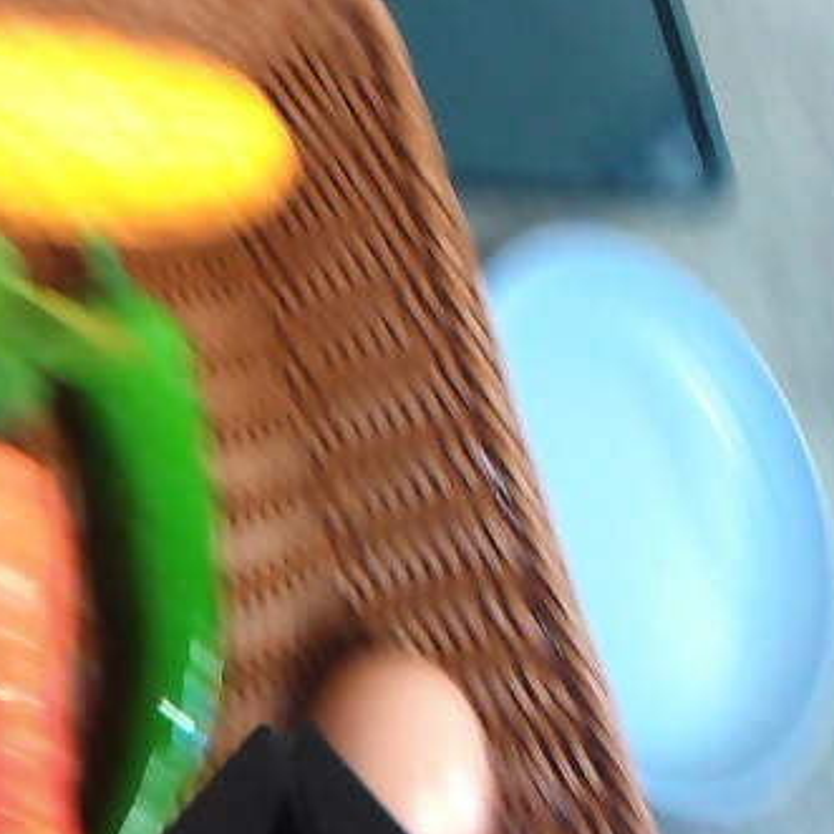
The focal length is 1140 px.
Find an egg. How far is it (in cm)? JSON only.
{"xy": [394, 711], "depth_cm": 27.9}
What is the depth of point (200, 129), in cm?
28.4
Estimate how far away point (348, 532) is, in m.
0.322
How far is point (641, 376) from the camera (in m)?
0.451
